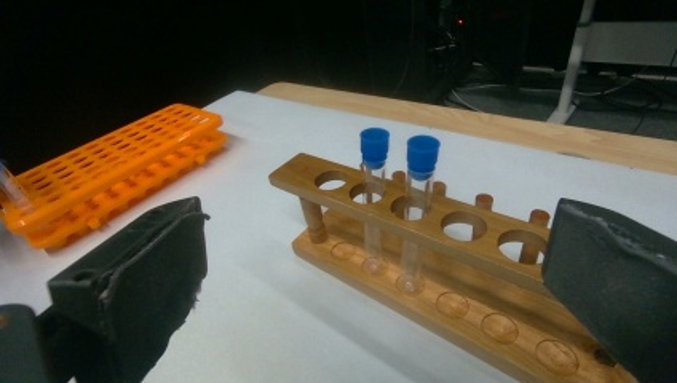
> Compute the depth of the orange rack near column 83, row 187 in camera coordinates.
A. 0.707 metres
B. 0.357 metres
B
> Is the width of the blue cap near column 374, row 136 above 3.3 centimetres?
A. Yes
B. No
B
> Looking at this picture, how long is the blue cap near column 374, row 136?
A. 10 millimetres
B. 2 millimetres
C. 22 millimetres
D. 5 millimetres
C
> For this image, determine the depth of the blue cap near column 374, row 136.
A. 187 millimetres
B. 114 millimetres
A
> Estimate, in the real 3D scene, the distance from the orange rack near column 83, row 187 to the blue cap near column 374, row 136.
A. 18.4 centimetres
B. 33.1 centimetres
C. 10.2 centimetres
B
